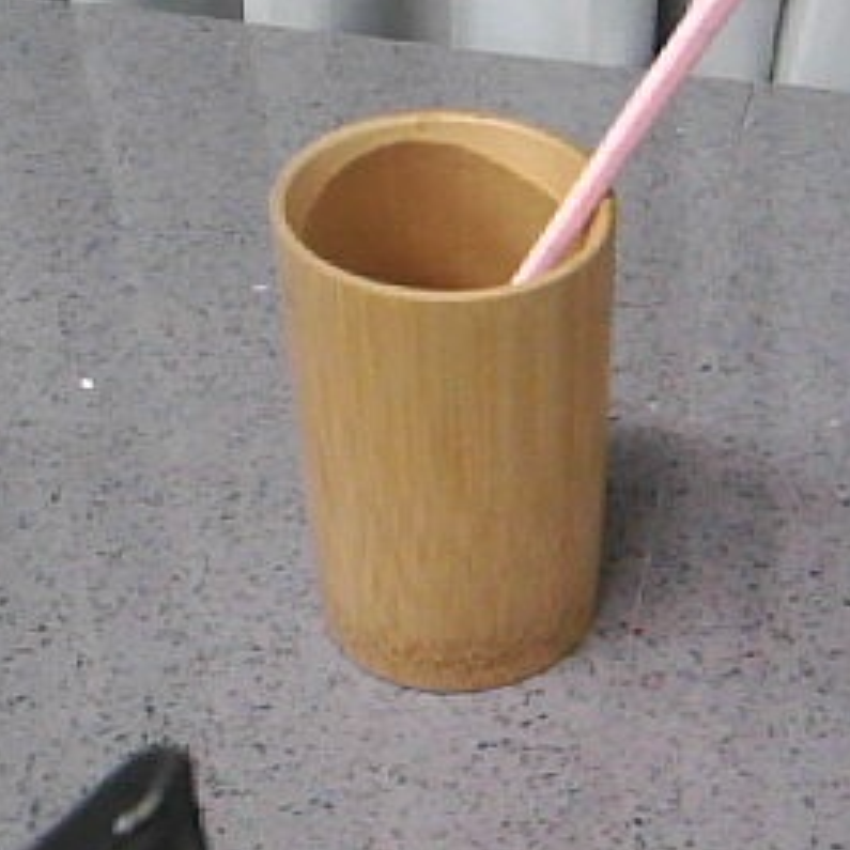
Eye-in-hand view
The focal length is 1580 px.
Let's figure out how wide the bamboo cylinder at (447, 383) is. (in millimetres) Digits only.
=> 74
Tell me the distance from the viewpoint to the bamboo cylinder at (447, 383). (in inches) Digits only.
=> 13.5
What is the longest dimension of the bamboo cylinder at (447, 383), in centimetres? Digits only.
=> 14.7
